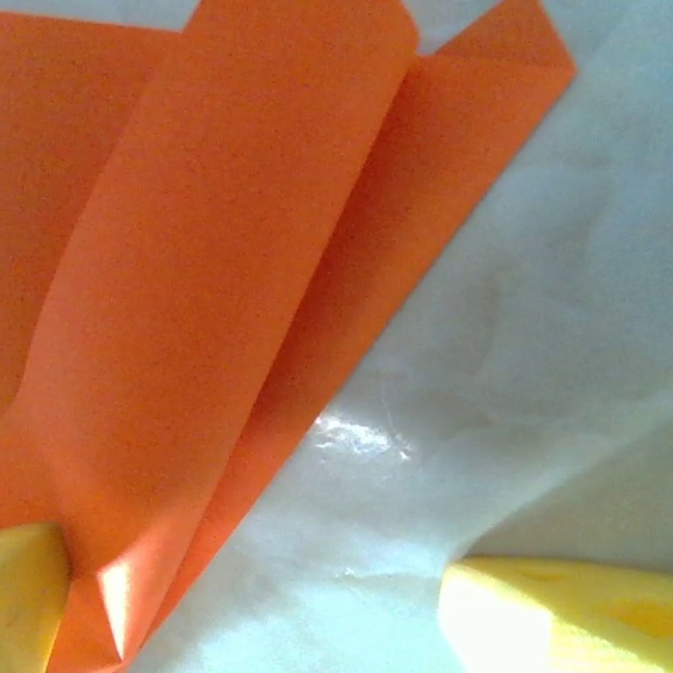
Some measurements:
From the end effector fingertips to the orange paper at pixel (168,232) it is 5.7 cm.
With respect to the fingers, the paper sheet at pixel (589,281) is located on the right.
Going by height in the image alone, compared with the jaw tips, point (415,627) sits lower.
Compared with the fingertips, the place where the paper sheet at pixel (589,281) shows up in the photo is higher.
